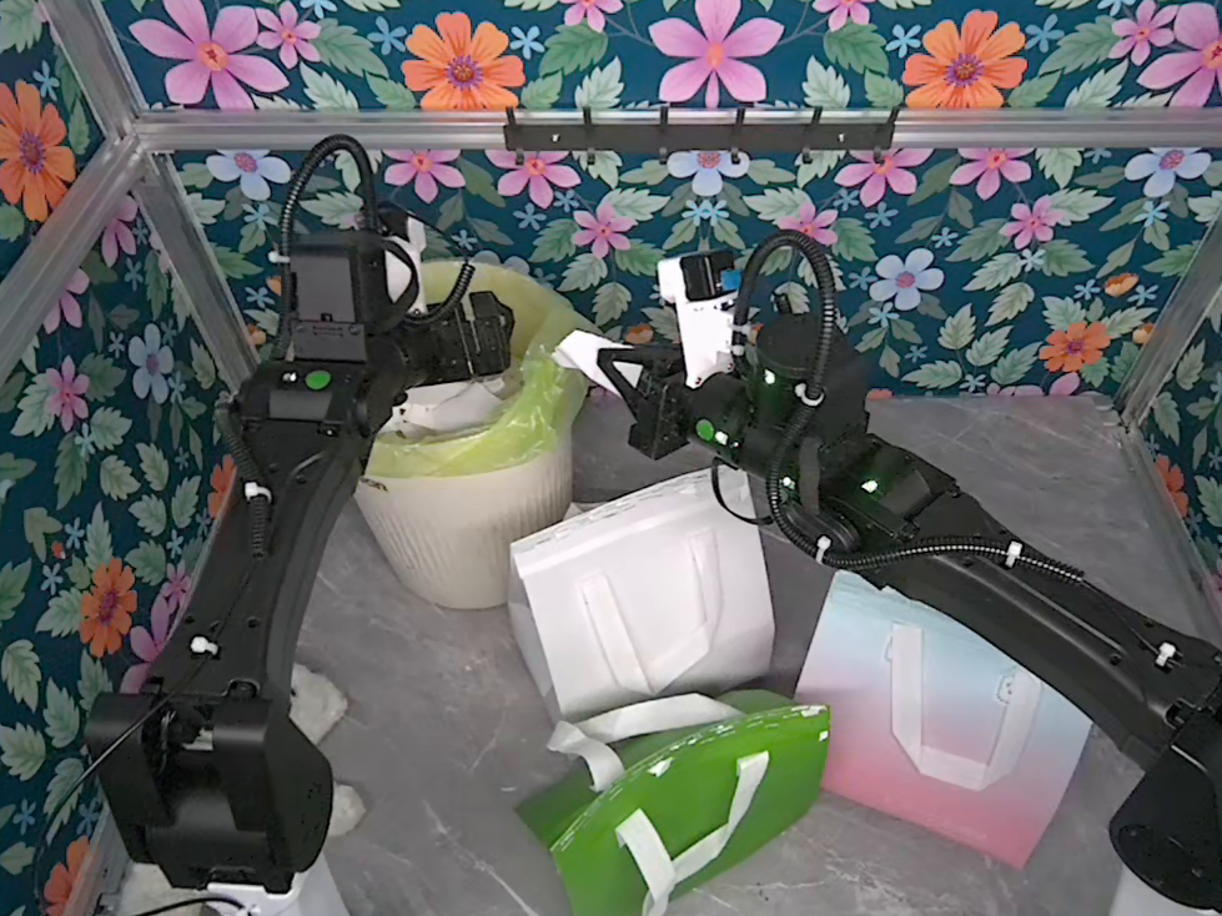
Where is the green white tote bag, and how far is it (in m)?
(660, 799), 0.683 m
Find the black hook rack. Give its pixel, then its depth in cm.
(517, 137), 93.5 cm
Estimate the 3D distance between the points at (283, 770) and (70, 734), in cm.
57.0
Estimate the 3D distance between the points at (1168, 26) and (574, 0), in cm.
57.5
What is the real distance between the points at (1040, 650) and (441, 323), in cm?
49.1
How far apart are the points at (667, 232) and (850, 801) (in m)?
0.654
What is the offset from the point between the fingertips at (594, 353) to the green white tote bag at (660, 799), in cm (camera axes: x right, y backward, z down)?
5.2, 3.9, 33.9
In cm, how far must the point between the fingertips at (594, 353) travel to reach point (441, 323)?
12.4
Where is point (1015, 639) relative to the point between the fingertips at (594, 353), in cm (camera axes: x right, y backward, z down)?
25.2, 20.2, 19.2
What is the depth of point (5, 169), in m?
0.799
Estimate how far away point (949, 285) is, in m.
1.132
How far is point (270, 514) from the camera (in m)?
0.522
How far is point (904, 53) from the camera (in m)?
0.908
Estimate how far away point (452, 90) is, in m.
0.931
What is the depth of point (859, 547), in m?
0.576
